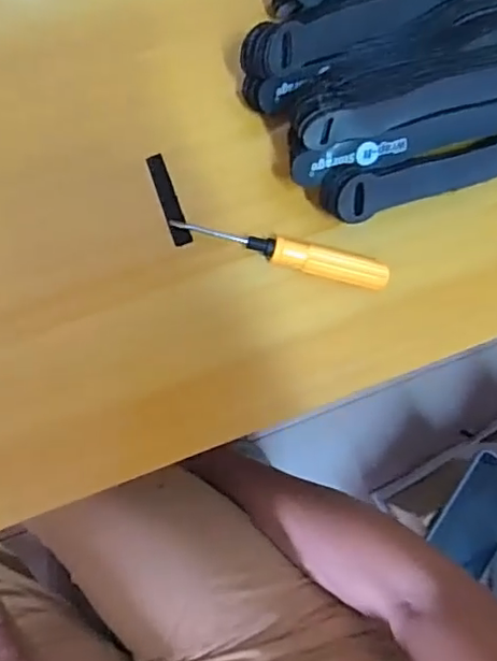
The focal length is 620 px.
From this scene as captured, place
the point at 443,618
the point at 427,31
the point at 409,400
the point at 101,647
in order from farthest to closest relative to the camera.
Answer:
the point at 409,400
the point at 101,647
the point at 427,31
the point at 443,618

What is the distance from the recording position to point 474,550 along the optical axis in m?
0.712

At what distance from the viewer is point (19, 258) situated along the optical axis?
0.340 m

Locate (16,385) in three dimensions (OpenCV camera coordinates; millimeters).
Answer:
(-128, 30, 341)

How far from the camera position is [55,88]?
0.345 meters

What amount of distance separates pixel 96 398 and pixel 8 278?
8.1 centimetres

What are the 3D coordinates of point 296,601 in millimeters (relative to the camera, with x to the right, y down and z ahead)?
(33, 189, 431)

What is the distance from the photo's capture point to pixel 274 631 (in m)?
0.416

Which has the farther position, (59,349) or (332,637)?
(332,637)

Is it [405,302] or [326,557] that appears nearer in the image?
[405,302]

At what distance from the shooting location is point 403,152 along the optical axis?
0.351m

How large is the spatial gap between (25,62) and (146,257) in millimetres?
124

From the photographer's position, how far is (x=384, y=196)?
35.2 centimetres

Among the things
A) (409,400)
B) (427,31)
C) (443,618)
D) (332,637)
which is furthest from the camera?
(409,400)

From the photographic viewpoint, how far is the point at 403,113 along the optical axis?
1.124ft

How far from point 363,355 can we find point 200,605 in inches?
8.37

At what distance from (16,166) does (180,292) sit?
0.112m

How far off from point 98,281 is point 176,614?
0.242 metres

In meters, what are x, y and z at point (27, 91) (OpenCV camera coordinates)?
(-0.121, -0.130, 0.341)

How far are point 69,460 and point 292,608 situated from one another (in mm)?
195

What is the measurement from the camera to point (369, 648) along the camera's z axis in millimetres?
400

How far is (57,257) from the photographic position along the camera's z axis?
1.132 ft

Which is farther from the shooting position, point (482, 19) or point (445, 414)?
point (445, 414)
